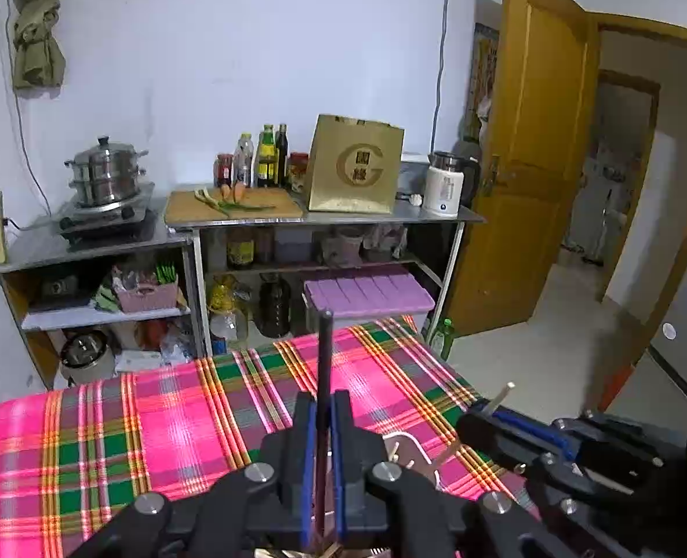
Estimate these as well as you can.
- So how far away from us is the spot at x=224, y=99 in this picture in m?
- 1.24 metres.
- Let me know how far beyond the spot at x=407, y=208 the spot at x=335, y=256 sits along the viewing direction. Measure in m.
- 0.26 metres.
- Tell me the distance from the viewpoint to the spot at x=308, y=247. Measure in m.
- 1.55 metres.
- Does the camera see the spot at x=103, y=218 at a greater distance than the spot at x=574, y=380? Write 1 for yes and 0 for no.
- 0
